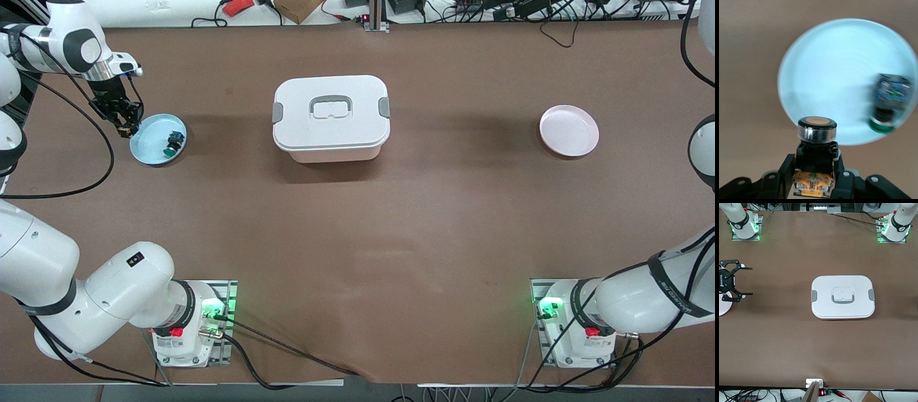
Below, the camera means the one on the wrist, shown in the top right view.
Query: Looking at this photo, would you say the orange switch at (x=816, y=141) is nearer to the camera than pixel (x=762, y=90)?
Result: yep
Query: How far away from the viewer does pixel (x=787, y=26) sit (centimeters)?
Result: 20 centimeters
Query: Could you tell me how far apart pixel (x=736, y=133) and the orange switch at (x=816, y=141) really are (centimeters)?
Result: 22 centimeters
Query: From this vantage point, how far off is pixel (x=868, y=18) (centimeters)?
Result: 18 centimeters
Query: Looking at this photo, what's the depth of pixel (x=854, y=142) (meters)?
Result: 0.26 meters
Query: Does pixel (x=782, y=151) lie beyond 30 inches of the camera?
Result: nope
